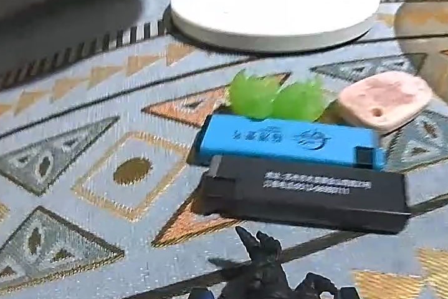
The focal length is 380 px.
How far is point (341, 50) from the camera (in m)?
0.228
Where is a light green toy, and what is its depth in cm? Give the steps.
Location: (255, 97)
Edges: (229, 93), (328, 101)
Size in the image = sqrt((328 - 229)^2 + (101 - 93)^2) = 99 px
Real size ≈ 4.8 cm
Distance = focal length * real size / size in the image = 380 * 4.8 / 99 = 18.4 cm
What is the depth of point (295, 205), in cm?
14.4
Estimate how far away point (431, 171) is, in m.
0.167
